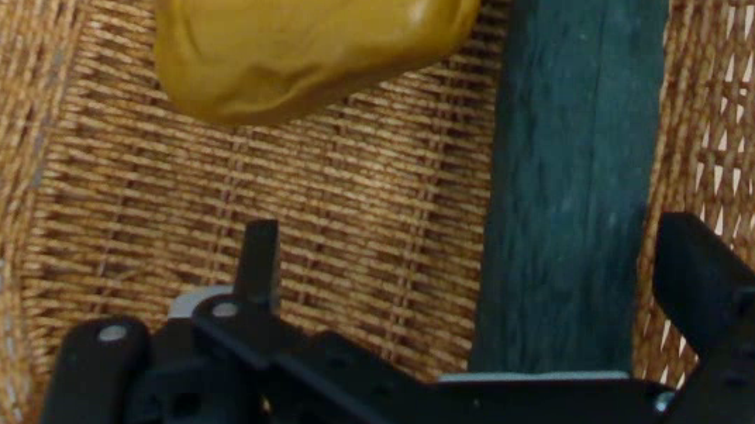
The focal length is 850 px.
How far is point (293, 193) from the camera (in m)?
0.251
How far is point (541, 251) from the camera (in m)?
0.194
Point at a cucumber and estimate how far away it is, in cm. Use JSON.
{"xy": [576, 117], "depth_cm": 19.9}
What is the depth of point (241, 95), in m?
0.216
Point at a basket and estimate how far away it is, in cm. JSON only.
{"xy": [48, 200], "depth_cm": 25.5}
